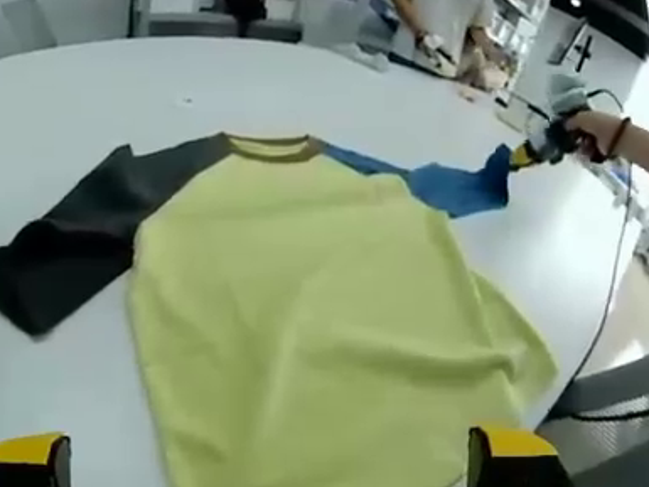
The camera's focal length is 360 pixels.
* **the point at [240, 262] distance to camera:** 27.3 centimeters.
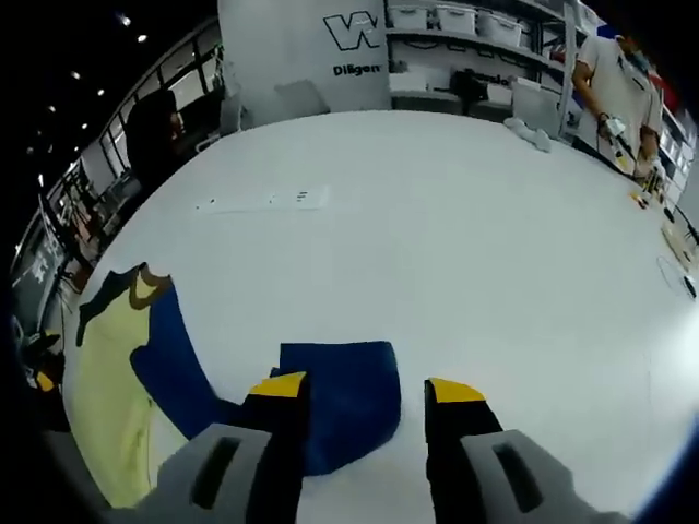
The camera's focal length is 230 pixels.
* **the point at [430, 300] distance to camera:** 18.6 centimeters.
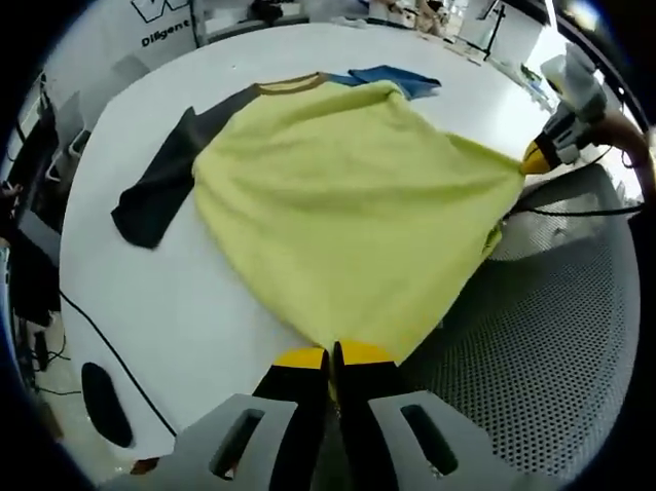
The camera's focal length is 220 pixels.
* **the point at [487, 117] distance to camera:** 32.9 centimeters.
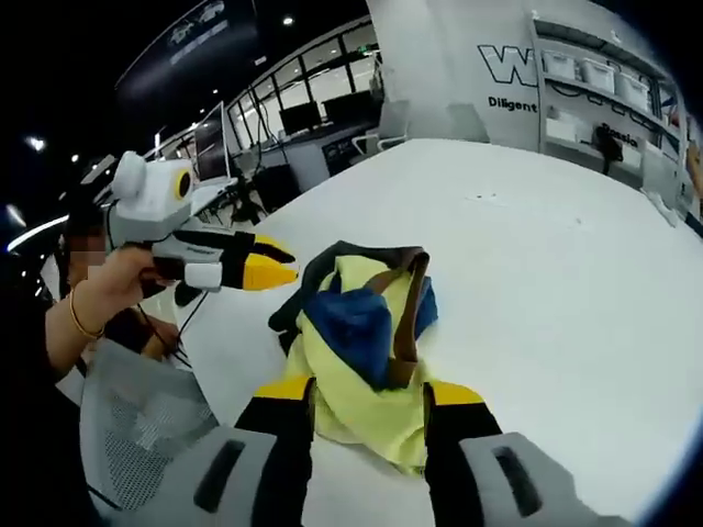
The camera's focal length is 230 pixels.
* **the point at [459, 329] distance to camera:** 25.8 centimeters.
